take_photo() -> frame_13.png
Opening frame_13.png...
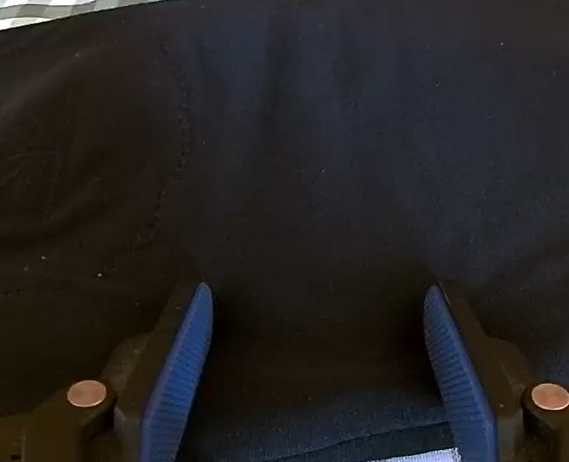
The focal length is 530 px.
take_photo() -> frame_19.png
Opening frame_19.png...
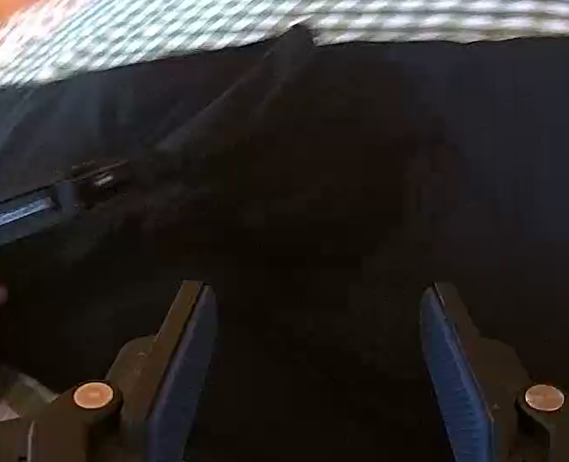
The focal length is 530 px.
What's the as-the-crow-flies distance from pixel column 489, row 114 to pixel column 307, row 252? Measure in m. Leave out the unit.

0.110

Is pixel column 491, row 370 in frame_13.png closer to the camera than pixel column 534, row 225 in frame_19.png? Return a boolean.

true

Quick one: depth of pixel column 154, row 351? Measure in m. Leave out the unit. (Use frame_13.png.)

0.092

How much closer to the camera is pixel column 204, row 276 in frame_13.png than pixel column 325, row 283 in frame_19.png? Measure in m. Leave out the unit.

0.070

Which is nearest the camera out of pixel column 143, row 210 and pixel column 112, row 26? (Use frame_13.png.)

pixel column 143, row 210

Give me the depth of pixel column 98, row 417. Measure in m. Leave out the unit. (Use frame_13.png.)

0.074

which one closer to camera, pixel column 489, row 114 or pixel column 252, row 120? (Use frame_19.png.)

pixel column 489, row 114

